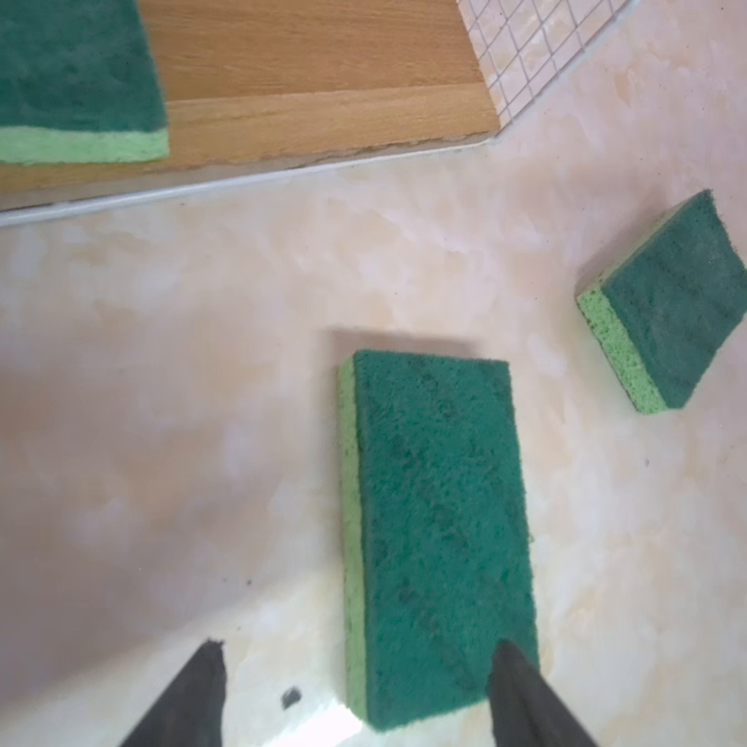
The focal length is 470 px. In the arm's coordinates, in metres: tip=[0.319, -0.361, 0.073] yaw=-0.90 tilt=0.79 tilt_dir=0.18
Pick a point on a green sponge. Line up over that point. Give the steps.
Green sponge: at (438, 580)
Where the gripper would land: (262, 608)
Offset right in the image ~ 0.055 m
Offset up in the image ~ 0.007 m
Image right, in the arm's axes = (cos(yaw), sin(yaw)) = (cos(-0.90), sin(-0.90)) = (0.622, -0.783)
Image up, in the arm's axes = (-sin(yaw), cos(yaw)) = (0.783, 0.622)
Move = offset right * image right + offset up * image up = 0.055 * (0.622, -0.783) + 0.007 * (0.783, 0.622) = (0.040, -0.039) m
Target = tip + move = (0.319, -0.361) + (0.040, -0.039) = (0.359, -0.400) m
Length of the move = sqrt(0.040**2 + (-0.039)**2) = 0.056 m
Lined up already (within 0.02 m)? 0.056 >= 0.02, so no
